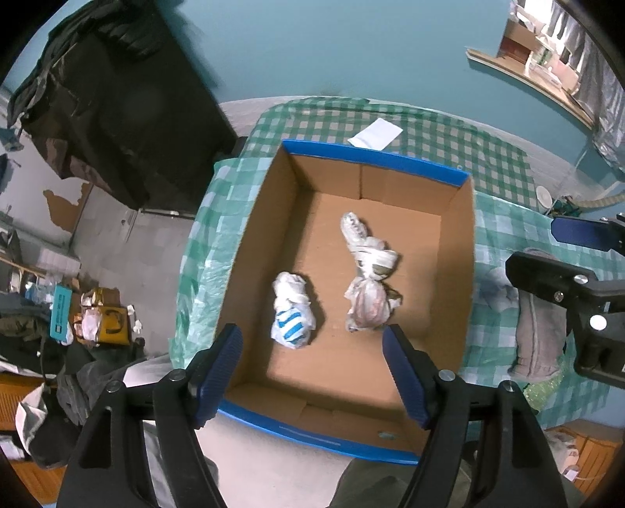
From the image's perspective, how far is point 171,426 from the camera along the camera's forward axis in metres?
0.049

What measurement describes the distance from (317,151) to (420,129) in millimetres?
715

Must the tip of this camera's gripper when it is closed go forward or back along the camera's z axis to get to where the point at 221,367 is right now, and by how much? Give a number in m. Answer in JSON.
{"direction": "back", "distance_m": 0.046}

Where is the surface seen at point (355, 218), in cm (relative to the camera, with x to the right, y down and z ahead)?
(5.5, -5.5, 29.1)

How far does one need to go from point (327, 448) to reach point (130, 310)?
4.950 ft

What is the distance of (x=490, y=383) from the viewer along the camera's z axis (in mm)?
240

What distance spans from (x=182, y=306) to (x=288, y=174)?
24.8 centimetres

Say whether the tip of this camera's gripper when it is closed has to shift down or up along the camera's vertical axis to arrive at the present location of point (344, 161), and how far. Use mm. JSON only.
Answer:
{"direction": "up", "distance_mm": 155}

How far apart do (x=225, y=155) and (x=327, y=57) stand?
2.269 feet

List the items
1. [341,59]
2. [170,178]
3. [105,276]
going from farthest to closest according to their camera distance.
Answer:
[105,276] > [170,178] > [341,59]

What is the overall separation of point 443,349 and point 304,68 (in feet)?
3.073

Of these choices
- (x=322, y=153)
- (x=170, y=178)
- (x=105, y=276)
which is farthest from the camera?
(x=105, y=276)

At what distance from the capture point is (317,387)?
0.921ft

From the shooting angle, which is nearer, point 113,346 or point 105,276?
point 113,346

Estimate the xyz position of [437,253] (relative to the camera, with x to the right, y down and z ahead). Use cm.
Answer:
(17.6, -1.4, 30.0)

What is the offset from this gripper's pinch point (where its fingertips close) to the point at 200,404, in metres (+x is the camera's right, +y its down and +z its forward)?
(-0.037, 0.013, -0.066)

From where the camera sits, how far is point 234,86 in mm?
783

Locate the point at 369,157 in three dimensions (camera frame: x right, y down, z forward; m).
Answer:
(0.065, -0.118, 0.244)

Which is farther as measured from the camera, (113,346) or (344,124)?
(113,346)

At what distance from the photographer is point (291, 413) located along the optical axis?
226mm

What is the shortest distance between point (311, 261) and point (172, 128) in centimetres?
80.1

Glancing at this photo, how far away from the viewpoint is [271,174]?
255 millimetres

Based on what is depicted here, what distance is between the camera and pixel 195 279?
1.117 ft

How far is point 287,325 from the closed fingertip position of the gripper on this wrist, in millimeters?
138

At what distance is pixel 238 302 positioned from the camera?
0.244 metres

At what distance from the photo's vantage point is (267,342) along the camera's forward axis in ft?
1.004
